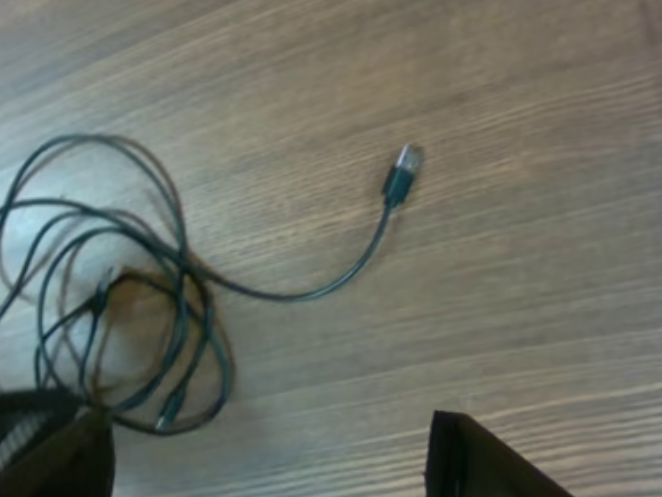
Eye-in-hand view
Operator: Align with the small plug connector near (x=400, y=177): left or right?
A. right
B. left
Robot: A. right
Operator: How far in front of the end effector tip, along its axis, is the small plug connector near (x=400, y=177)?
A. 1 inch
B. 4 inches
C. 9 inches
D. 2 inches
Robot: C. 9 inches
